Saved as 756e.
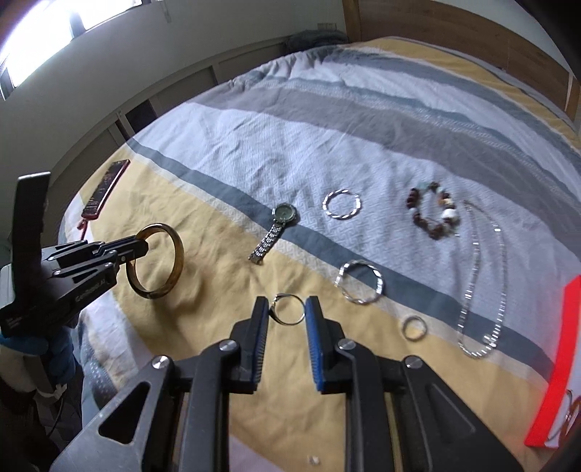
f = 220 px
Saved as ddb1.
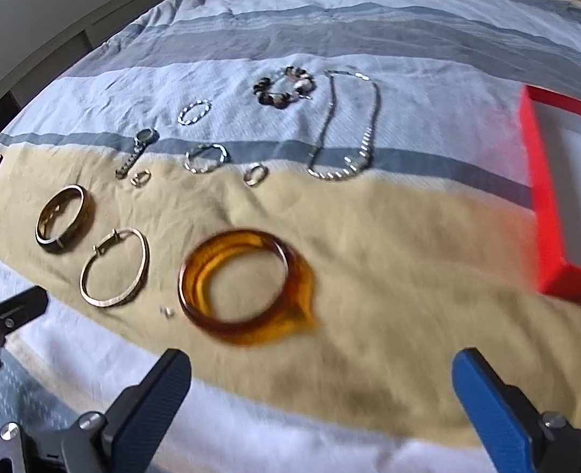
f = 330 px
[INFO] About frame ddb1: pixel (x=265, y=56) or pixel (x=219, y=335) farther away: Pixel (x=265, y=56).
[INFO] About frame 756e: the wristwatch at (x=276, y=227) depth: 22.5 centimetres.
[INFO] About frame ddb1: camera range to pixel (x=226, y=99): 34.0 centimetres.
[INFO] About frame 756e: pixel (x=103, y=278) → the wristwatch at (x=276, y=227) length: 16.9 centimetres.
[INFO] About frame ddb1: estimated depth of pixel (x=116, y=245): 24.8 centimetres.
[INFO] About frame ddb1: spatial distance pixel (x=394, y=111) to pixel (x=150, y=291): 25.0 centimetres.
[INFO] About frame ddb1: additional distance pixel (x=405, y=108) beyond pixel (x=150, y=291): 6.3 centimetres.
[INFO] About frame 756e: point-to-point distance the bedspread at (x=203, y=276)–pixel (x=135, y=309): 9.3 centimetres.
